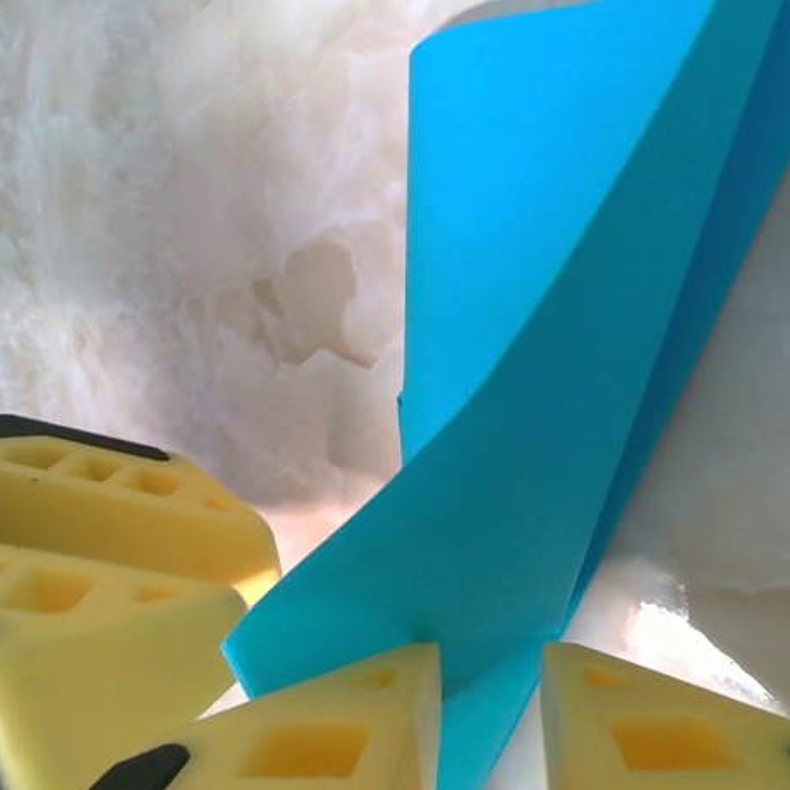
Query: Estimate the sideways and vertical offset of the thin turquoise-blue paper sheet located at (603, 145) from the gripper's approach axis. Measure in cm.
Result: right: 1.5 cm, up: 6.6 cm
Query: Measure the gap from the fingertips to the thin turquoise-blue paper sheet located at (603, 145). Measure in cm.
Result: 7.4 cm
